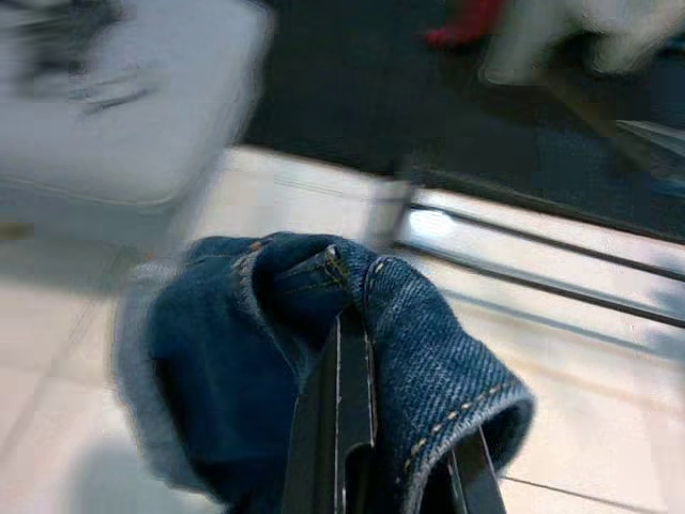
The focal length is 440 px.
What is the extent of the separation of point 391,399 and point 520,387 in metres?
0.021

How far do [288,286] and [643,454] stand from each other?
934 mm

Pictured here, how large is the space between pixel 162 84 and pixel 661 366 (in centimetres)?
105.0

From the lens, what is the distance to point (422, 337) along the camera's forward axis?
77 millimetres

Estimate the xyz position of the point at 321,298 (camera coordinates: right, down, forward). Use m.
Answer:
(-0.006, 0.010, 0.112)

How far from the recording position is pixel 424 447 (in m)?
0.063

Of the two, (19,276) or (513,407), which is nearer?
(513,407)

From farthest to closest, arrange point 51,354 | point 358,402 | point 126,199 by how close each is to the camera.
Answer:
point 51,354, point 126,199, point 358,402

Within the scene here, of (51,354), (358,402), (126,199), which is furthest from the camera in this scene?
(51,354)

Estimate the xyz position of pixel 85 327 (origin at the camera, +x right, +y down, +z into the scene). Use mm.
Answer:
(-481, 127, 801)

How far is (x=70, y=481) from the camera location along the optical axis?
64.4 cm

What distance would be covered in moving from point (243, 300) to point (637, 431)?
940 millimetres

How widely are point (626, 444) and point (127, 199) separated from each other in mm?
919

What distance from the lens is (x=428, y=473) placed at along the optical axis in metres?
0.063

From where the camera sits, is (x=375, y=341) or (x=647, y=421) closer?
(x=375, y=341)

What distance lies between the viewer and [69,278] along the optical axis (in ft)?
2.788

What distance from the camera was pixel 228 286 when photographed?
128 mm

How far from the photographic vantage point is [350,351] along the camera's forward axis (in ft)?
0.269

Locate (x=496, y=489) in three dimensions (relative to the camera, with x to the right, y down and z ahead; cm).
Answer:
(2.2, 3.4, 6.3)

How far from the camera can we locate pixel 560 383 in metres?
0.835

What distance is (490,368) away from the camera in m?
0.072

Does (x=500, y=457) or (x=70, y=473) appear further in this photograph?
(x=70, y=473)

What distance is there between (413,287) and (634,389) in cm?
96.3
